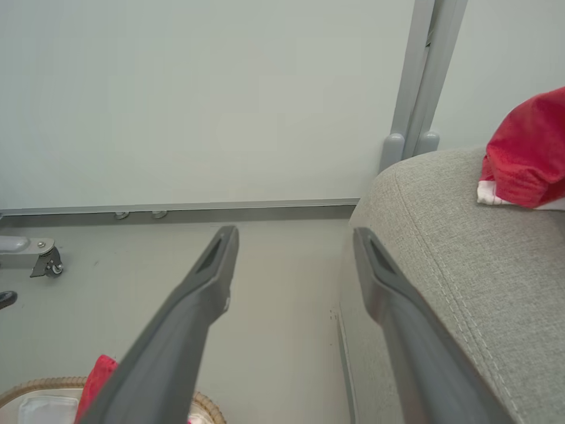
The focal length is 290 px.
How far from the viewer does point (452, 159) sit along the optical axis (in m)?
0.29

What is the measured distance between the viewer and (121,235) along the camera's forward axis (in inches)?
28.60

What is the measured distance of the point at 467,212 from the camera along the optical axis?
22.6 cm

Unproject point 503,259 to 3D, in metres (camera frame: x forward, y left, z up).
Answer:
(0.187, -0.148, -0.032)

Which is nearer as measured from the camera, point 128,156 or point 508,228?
point 508,228

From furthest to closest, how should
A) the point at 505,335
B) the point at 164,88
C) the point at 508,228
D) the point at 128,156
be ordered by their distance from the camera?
the point at 128,156 > the point at 164,88 > the point at 508,228 > the point at 505,335

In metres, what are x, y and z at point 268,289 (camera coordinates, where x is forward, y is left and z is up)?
(0.581, 0.027, -0.156)

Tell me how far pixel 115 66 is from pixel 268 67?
266 mm

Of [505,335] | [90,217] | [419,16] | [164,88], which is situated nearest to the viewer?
[505,335]

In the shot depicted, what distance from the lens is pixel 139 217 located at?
2.550ft

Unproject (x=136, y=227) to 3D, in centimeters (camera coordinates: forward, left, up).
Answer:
(74.8, 37.9, -3.9)

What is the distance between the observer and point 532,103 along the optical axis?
18.6cm

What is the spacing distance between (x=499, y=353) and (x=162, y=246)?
0.67 metres

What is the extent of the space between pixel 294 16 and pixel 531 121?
0.38 m

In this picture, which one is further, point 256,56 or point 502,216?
point 256,56

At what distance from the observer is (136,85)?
50.9 cm

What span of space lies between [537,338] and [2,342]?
784 mm

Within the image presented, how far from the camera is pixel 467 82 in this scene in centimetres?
50.0

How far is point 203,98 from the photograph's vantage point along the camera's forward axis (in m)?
0.52

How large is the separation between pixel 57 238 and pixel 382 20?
0.87 m

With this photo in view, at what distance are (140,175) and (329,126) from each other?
418mm

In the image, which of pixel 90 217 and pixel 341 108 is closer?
pixel 341 108

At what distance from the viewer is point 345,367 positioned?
46.0cm
